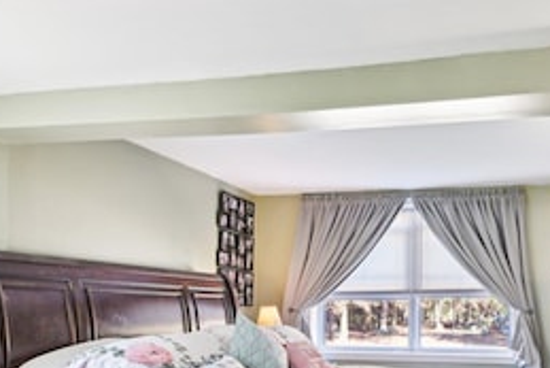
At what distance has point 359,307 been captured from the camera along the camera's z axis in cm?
572

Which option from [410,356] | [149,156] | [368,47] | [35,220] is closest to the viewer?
[368,47]

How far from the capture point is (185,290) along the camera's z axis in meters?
4.47

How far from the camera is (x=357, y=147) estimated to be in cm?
411

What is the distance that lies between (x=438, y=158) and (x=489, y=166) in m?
0.46

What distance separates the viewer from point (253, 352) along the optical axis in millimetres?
3456

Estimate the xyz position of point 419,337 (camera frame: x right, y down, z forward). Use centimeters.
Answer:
(128, 135, 541)

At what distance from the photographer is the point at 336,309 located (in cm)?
581

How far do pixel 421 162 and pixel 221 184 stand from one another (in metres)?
1.78

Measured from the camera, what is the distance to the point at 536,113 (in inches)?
103

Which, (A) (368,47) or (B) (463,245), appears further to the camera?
(B) (463,245)

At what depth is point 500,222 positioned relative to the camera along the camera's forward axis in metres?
5.10

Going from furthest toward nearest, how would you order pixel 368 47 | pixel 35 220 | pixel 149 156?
pixel 149 156
pixel 35 220
pixel 368 47

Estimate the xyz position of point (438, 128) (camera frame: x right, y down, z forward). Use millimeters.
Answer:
(942, -308, 3598)

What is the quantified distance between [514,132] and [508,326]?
2.22 metres

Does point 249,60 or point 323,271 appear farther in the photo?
point 323,271

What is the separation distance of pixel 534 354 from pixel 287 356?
2.22 meters

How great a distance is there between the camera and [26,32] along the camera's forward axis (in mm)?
2610

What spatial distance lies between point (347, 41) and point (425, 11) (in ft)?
1.25

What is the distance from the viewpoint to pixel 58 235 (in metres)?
3.76

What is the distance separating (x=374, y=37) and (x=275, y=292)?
12.6 ft

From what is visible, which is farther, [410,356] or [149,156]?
[410,356]

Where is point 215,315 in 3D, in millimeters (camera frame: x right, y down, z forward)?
(-412, 977, 4728)
